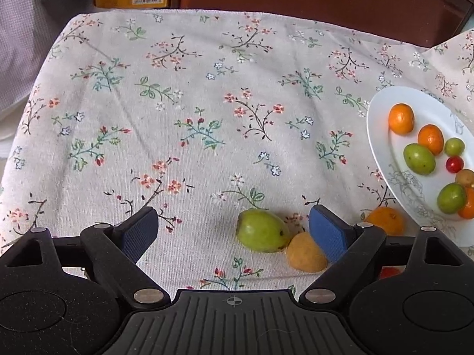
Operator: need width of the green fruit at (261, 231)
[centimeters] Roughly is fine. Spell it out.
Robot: three centimetres
